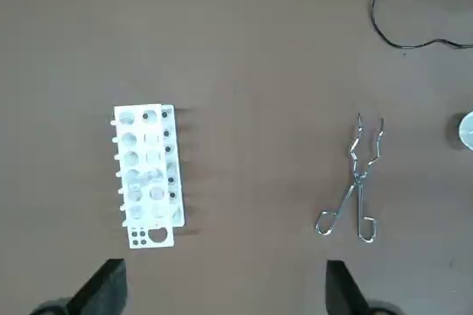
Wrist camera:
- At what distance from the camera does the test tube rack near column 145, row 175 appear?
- About 51.6 cm
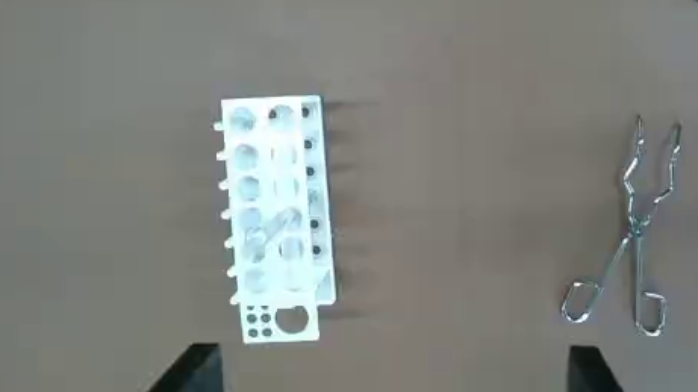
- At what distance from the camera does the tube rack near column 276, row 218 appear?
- About 52.0 cm
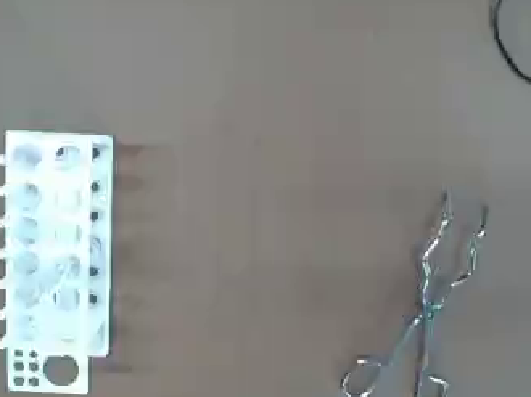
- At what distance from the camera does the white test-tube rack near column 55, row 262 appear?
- About 52.0 cm
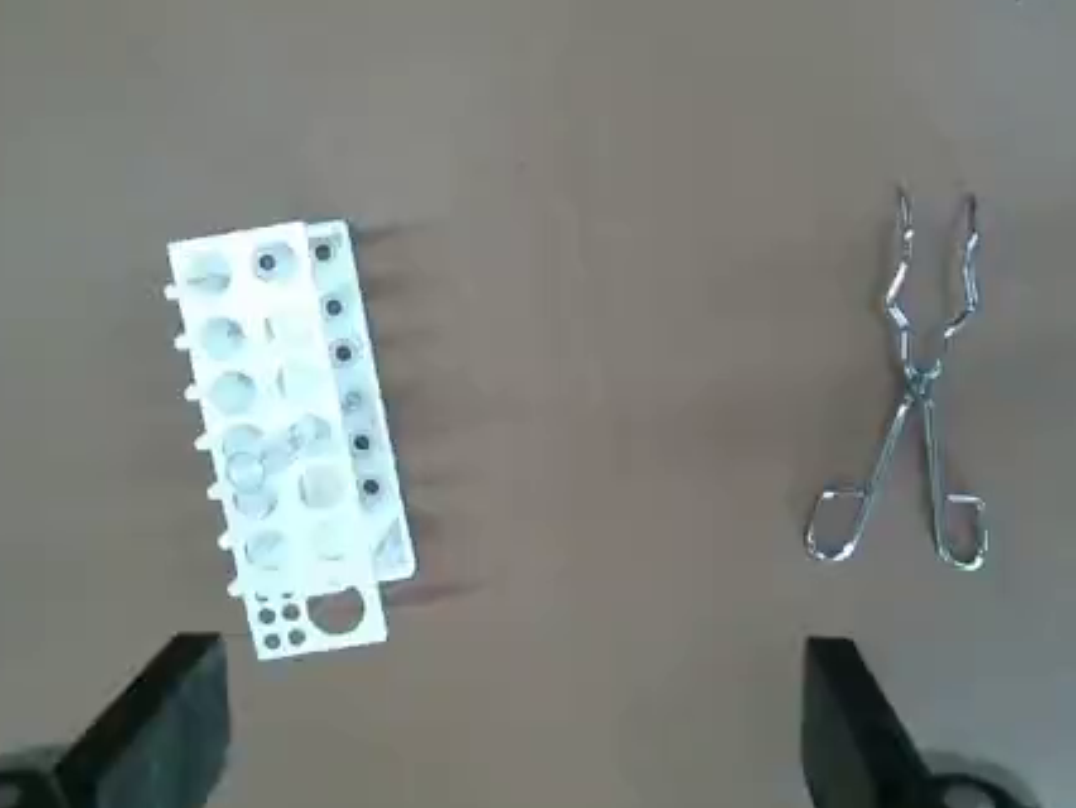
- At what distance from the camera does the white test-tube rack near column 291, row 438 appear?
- About 49.7 cm
